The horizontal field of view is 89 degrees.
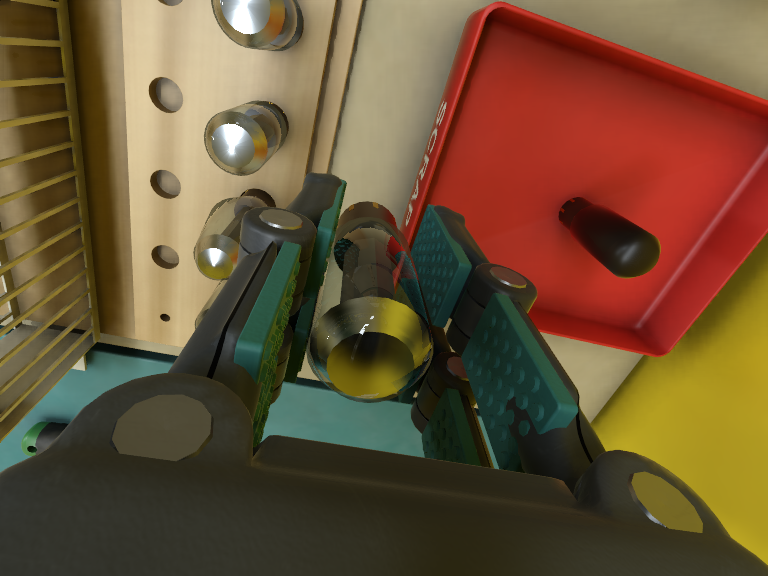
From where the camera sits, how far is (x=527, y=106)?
278mm

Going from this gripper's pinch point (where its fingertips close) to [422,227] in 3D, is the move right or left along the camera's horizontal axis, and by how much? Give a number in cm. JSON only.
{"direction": "right", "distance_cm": 1.8}

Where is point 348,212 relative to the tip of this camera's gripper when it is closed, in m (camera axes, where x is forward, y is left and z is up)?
(0.029, 0.009, 0.028)

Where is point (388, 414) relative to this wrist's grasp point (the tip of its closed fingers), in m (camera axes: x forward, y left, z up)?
(0.307, -0.010, -0.144)

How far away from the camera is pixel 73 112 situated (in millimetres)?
259

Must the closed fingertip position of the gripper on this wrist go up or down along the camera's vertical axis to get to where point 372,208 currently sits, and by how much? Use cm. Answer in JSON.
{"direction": "up", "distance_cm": 2.9}

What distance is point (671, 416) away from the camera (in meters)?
0.37

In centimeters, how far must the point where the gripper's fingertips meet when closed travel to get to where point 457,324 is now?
4.0

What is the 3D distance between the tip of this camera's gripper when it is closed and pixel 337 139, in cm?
19.3

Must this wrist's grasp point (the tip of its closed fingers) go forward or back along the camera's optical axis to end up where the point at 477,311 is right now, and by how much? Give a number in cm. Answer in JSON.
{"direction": "back", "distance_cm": 3.6}

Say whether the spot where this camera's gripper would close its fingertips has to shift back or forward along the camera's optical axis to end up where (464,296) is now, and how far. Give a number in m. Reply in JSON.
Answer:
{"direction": "back", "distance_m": 0.031}

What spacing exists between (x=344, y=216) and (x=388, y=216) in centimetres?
1.8

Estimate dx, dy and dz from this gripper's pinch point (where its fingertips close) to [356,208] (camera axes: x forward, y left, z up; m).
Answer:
(0.028, 0.006, 0.029)

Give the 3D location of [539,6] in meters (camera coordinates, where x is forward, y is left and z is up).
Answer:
(0.252, -0.100, 0.182)

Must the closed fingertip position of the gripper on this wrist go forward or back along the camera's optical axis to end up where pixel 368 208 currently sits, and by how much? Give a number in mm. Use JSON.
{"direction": "forward", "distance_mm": 26}

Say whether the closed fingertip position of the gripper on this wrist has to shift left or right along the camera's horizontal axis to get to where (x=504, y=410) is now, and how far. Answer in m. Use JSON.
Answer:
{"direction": "right", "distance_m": 0.027}

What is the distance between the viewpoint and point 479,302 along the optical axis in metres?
0.09

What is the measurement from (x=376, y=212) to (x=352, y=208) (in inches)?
0.47

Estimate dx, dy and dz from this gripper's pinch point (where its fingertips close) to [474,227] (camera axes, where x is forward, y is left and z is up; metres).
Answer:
(0.194, -0.080, 0.047)
